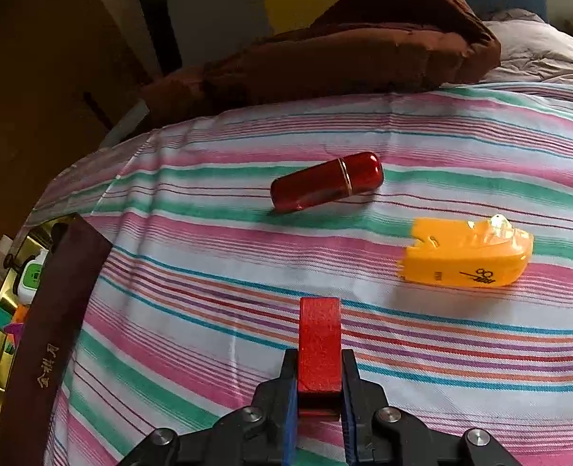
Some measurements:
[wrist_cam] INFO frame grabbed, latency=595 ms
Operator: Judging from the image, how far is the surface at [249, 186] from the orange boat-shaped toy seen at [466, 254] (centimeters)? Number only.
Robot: 16.8
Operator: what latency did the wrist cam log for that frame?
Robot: The logged latency was 595 ms.
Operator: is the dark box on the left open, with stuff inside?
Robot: Yes, it's open and has some small colorful items in it.
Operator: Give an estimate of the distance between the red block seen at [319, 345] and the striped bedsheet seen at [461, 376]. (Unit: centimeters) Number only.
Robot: 7.1
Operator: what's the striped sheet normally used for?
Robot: It's normally used to cover a mattress or bed.
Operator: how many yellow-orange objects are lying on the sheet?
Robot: There is one yellow-orange object on the sheet.
